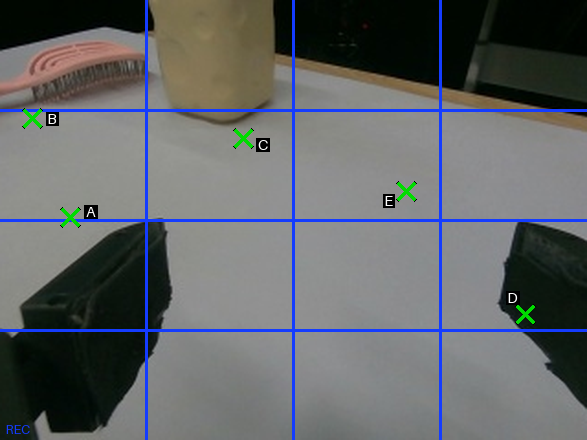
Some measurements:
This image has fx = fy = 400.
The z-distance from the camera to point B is 357 mm.
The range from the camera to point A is 247 mm.
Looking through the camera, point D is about 85 mm away.
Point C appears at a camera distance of 332 mm.
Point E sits 274 mm from the camera.
